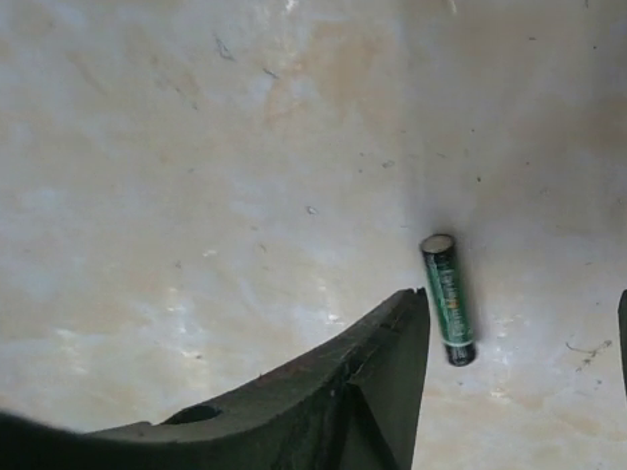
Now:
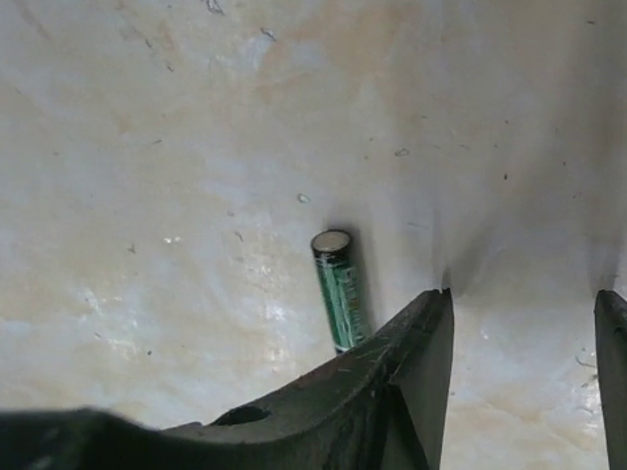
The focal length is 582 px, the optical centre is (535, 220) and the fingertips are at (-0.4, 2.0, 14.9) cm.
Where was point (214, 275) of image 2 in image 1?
[246, 283]
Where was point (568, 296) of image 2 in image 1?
[552, 285]
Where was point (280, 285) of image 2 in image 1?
[301, 289]
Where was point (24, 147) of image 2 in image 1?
[90, 183]
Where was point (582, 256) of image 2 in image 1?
[557, 247]
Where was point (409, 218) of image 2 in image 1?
[401, 222]
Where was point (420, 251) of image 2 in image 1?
[414, 251]
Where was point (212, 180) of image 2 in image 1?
[236, 199]
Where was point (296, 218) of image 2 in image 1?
[307, 229]
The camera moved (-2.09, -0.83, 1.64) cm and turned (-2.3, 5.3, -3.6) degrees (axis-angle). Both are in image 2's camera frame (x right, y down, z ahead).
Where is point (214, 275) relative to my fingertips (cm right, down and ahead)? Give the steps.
Match in image 1: (246, 283)
Lens distortion: small
With the camera's turn undone = (246, 283) rotated by (2.3, -5.3, 3.6) degrees = (174, 241)
Parallax in x = 174 - 214 = -40 px
Pixels from centre = 174 - 535 = -361 px
Depth = (focal length · move right - pixels from centre · move ahead) / parallax = (582 · (-2.09) - (-361) · 1.64) / (-40) = (-1216.38 - (-592.04)) / (-40) = -624.34 / (-40) = 15.6 cm
Right of the camera = (x - centre x) · depth / focal length = (214 - 535) · 15.6 / 582 = -8.6 cm
Down from the camera = (y - centre y) · depth / focal length = (275 - 220) · 15.6 / 582 = 1.5 cm
From the fingertips = (right, down, depth) - fingertips = (-8.6, 1.5, 15.6) - (-0.4, 2.0, 14.9) = (-8.2, -0.5, 0.7) cm
If I closed now, would that point be between the fingertips? no
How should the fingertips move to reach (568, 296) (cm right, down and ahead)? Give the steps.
Match in image 1: (552, 285)
Lens distortion: small
With the camera's turn undone = (552, 285) rotated by (2.3, -5.3, 3.6) degrees = (495, 261)
Parallax in x = 495 - 568 = -73 px
Pixels from centre = 495 - 535 = -40 px
Depth = (focal length · move right - pixels from centre · move ahead) / parallax = (582 · (-2.09) - (-40) · 1.64) / (-73) = (-1216.38 - (-65.6)) / (-73) = -1150.78 / (-73) = 15.8 cm
Right of the camera = (x - centre x) · depth / focal length = (568 - 535) · 15.8 / 582 = 0.9 cm
Down from the camera = (y - centre y) · depth / focal length = (296 - 220) · 15.8 / 582 = 2.1 cm
From the fingertips = (right, down, depth) - fingertips = (0.9, 2.1, 15.8) - (-0.4, 2.0, 14.9) = (1.3, 0.1, 0.9) cm
If I closed now, would that point be between the fingertips? maybe
